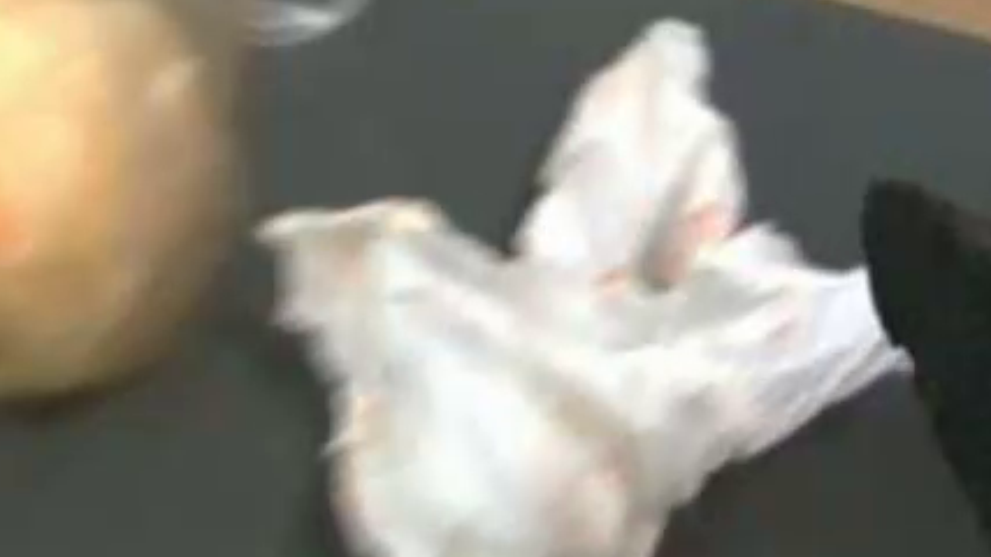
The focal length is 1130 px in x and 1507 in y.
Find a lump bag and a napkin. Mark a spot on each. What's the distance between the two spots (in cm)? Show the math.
Lump bag: at (17, 100), depth: about 18.2 cm
Napkin: at (562, 402), depth: about 16.5 cm
Gap in the image plane: about 9.1 cm
Depth gap = 18.2 - 16.5 = 1.7 cm
Distance = sqrt(gap in the image plane^2 + depth gap^2) = sqrt(9.1^2 + 1.7^2) = 9.3 cm
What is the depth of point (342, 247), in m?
0.180
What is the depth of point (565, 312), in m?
0.171
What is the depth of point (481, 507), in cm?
15.9
